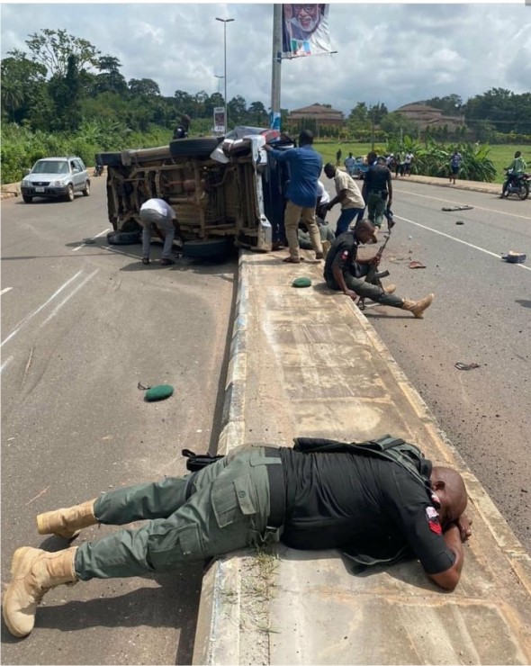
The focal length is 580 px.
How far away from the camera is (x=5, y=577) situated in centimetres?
314

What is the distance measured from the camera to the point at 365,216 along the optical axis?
16.8 m

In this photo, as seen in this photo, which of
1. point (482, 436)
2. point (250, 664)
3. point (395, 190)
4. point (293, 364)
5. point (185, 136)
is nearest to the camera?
point (250, 664)

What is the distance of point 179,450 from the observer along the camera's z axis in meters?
4.43

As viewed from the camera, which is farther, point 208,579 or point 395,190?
point 395,190

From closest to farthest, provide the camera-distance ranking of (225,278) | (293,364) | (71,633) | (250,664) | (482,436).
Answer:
(250,664) < (71,633) < (482,436) < (293,364) < (225,278)

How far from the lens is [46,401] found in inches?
207

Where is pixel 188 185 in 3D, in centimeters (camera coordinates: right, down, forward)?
(-140, -268, 1050)

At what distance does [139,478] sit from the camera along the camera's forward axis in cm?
404

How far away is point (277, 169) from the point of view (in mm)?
10094

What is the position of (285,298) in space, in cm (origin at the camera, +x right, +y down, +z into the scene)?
(27, -46, 768)

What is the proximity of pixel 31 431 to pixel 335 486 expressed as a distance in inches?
117

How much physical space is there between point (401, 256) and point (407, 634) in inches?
372

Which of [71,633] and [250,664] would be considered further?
[71,633]

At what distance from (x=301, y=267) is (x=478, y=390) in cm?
460

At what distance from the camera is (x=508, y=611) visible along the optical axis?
8.64 feet

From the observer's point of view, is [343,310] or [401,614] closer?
[401,614]

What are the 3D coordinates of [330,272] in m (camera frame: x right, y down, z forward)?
(0.87, -0.81, 7.72)

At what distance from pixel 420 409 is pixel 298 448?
5.45 ft

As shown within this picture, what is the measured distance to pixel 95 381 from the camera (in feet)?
18.7

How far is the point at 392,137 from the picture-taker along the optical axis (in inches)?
2132

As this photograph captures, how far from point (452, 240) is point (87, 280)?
780 cm

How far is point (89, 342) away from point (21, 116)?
4760 centimetres
